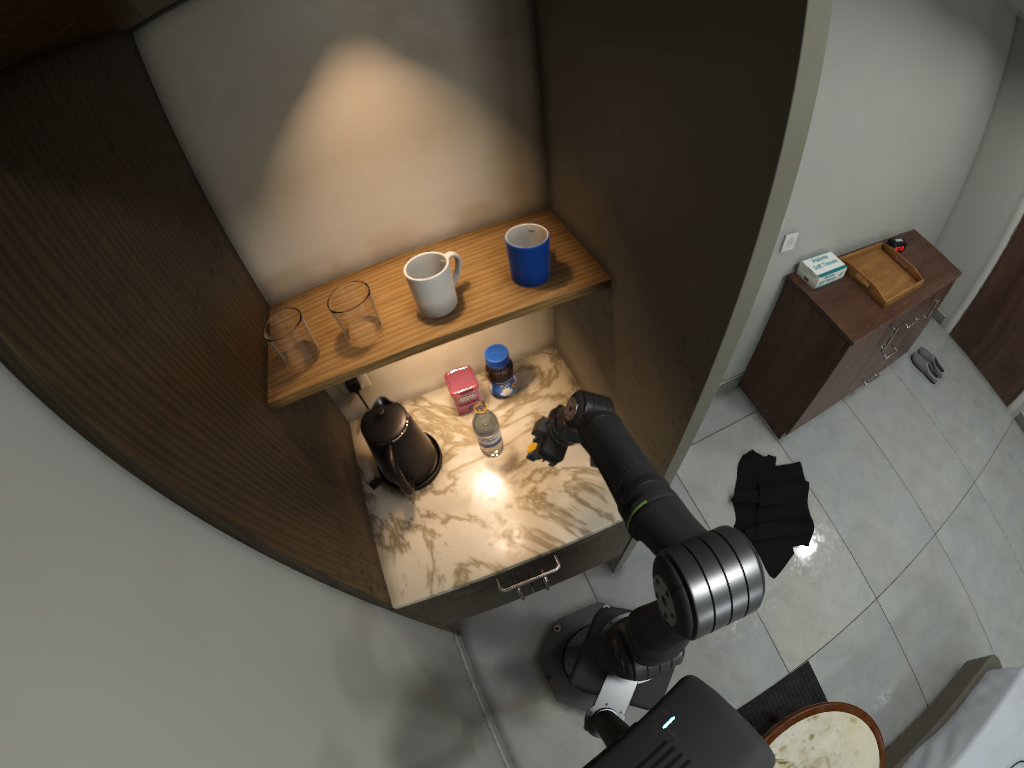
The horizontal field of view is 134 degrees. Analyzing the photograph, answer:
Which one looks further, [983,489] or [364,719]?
[983,489]

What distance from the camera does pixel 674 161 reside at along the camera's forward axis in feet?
1.575

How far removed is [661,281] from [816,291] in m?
1.361

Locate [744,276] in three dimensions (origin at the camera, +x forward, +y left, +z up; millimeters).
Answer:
(449, -269, 124)

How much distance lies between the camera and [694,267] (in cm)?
53.8

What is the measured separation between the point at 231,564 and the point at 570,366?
102.4 centimetres

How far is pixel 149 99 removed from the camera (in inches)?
16.66

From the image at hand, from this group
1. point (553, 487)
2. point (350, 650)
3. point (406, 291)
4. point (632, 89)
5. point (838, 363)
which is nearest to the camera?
point (632, 89)

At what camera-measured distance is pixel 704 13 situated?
11.94 inches

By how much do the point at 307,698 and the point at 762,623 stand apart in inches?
70.83

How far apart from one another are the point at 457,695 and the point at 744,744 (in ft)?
4.181

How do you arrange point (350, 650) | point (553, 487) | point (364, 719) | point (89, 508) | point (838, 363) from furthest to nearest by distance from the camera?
point (838, 363), point (553, 487), point (350, 650), point (364, 719), point (89, 508)

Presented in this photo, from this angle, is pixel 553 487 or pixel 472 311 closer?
pixel 472 311

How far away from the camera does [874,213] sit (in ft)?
4.920

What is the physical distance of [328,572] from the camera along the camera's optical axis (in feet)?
2.233

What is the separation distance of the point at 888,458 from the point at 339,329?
2.685 m

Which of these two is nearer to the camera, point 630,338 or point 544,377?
point 630,338

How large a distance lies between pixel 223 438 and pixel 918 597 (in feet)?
9.003

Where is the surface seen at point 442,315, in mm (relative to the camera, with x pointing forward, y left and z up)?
(773, 125, 123)

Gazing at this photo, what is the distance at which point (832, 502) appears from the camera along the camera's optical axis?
172.8 cm

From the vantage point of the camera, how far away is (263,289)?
32.82 inches

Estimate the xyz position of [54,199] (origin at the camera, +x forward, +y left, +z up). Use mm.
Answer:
(232, 449, 181)

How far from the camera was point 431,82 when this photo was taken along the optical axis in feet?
2.144
